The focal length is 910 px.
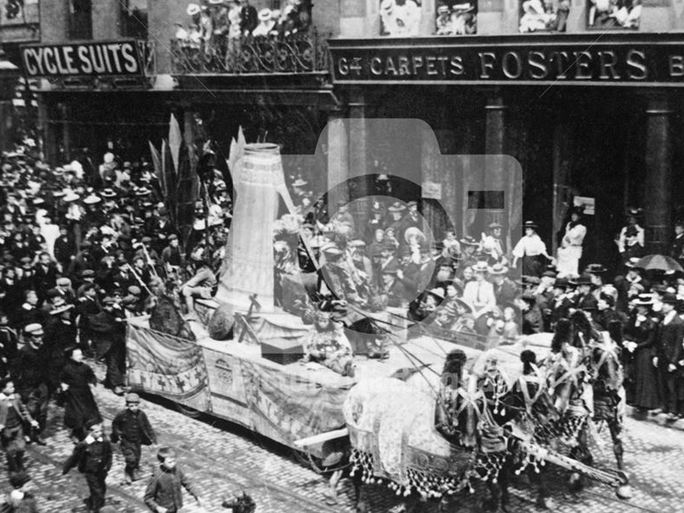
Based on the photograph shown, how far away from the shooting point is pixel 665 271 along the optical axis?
44.7 ft

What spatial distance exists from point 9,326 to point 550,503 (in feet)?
26.5

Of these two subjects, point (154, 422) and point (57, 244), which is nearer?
point (154, 422)

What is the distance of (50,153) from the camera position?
16.0 m

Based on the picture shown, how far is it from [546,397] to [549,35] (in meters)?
8.00

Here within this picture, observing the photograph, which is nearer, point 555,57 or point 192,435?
point 192,435

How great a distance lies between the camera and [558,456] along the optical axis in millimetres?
9405

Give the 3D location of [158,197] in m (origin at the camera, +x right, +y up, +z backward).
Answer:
(-3.01, 0.97, -15.12)

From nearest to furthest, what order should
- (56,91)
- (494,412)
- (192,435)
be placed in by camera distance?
(494,412)
(192,435)
(56,91)

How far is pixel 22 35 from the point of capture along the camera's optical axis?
14.4 m

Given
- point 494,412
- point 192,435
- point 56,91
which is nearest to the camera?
point 494,412

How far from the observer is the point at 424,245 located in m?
15.6

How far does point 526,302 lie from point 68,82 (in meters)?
8.03

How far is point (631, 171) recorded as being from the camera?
16667 mm

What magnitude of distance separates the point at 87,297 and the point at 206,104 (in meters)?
3.98

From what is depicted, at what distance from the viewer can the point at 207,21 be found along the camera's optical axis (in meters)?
15.5

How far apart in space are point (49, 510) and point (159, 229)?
5.90 meters

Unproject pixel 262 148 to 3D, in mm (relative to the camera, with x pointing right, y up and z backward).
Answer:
(-1137, 1549, -13200)

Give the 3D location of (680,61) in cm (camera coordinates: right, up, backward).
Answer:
(540, 311, -1439)

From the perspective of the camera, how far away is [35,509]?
355 inches

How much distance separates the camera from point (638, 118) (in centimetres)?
1628

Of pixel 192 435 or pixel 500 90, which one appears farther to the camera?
pixel 500 90

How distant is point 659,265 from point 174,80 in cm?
833
